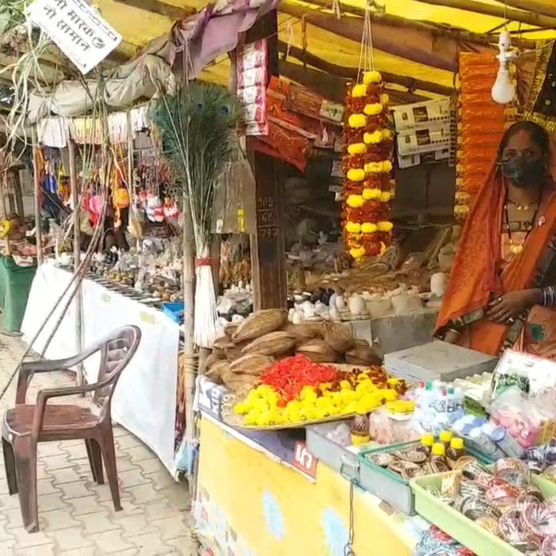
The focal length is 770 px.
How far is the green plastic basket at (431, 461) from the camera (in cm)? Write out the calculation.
Opposite edges: (364, 463), (465, 441)
True size ≈ 26.0 cm
Apparent size = √((465 - 364)² + (463 - 441)²) = 103 px
Depth = focal length · true size / apparent size = 770 · 26.0 / 103 = 194.4 cm
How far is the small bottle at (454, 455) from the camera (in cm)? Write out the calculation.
Opposite edges: (460, 437), (450, 469)
True size ≈ 8.3 cm
Apparent size = √((460 - 450)² + (469 - 437)²) = 34 px
Depth = focal length · true size / apparent size = 770 · 8.3 / 34 = 188.0 cm
